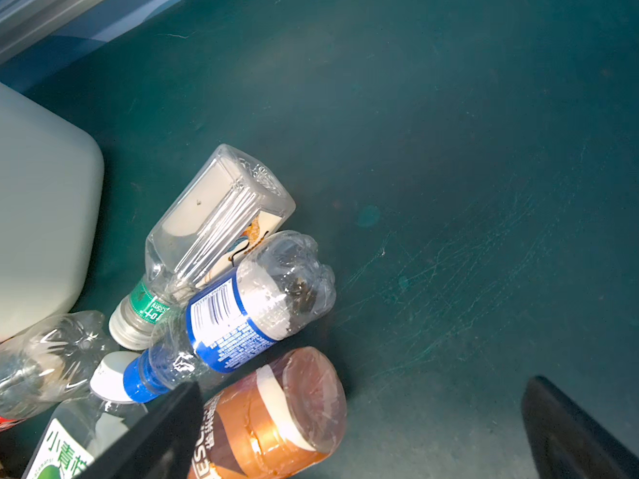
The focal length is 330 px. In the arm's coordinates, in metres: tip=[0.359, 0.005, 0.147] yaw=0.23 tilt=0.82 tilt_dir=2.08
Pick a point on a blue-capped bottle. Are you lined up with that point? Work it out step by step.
Blue-capped bottle: pixel (275, 293)
Spot straight below the gripper: (409, 354)
Offset right in the picture ~ -0.071 m
Offset up in the picture ~ 0.035 m
Picture right, in the arm's axes = (cos(yaw), sin(yaw)) = (cos(0.23), sin(0.23)) = (0.974, 0.228)
Picture up, in the arm's axes = (-sin(yaw), cos(yaw)) = (-0.228, 0.974)
Move = offset right * picture right + offset up * picture up = -0.071 * (0.974, 0.228) + 0.035 * (-0.228, 0.974) = (-0.077, 0.018) m
Target = tip + move = (0.359, 0.005) + (-0.077, 0.018) = (0.282, 0.023) m
Length of the move = sqrt((-0.077)**2 + 0.018**2) = 0.079 m
Lined up (within 0.02 m)? 0.079 >= 0.02, so no
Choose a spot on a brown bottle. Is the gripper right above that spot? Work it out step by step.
Brown bottle: pixel (275, 420)
Spot straight below the gripper: (409, 354)
Offset right in the picture ~ -0.062 m
Offset up in the picture ~ -0.025 m
Picture right, in the arm's axes = (cos(yaw), sin(yaw)) = (cos(0.23), sin(0.23)) = (0.974, 0.228)
Picture up, in the arm's axes = (-sin(yaw), cos(yaw)) = (-0.228, 0.974)
Move = offset right * picture right + offset up * picture up = -0.062 * (0.974, 0.228) + (-0.025) * (-0.228, 0.974) = (-0.055, -0.038) m
Target = tip + move = (0.359, 0.005) + (-0.055, -0.038) = (0.304, -0.033) m
Length of the move = sqrt((-0.055)**2 + (-0.038)**2) = 0.067 m
Lined up (within 0.02 m)? 0.067 >= 0.02, so no
